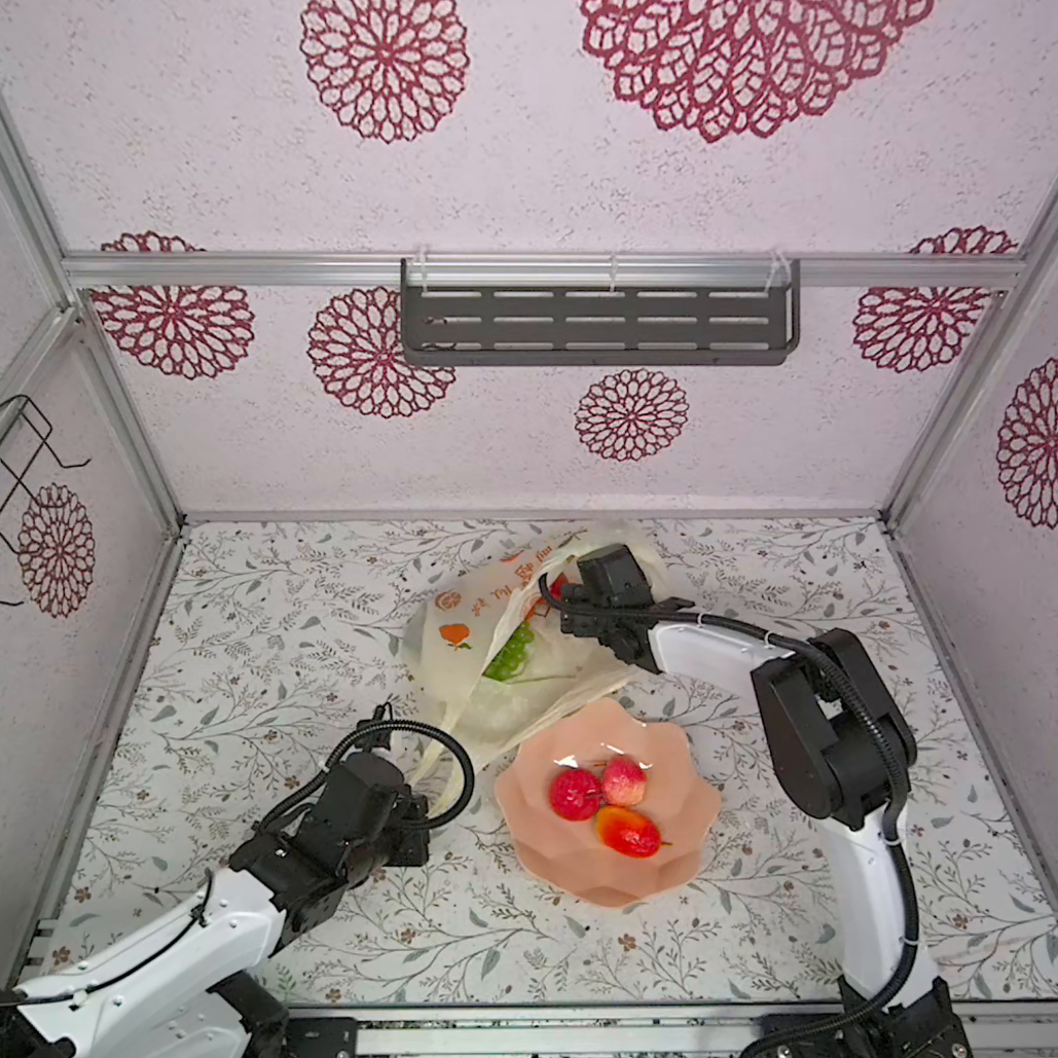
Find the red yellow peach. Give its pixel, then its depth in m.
(626, 781), 0.885 m
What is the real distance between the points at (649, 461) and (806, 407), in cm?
24.2
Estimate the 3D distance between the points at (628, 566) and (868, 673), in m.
0.30
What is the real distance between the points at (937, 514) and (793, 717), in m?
0.81
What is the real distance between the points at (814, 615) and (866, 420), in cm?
30.6
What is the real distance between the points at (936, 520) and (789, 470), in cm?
23.5
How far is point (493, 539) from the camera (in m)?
1.21
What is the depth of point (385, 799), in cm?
67.1
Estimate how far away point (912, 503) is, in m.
1.24
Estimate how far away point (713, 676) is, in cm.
71.0
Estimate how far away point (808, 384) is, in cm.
110.2
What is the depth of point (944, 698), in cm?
102.9
